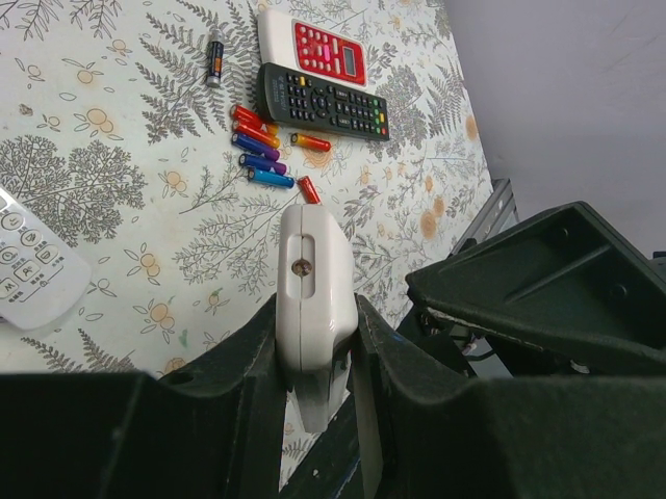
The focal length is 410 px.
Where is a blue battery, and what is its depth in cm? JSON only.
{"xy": [239, 139], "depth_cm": 32.0}
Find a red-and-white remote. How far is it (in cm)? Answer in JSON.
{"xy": [315, 51], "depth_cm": 37.0}
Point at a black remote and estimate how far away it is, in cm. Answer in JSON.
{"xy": [299, 99], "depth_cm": 34.6}
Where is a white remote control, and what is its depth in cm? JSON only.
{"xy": [45, 276], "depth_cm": 21.2}
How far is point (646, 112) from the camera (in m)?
0.571
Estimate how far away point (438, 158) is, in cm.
56.8
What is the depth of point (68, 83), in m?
0.241
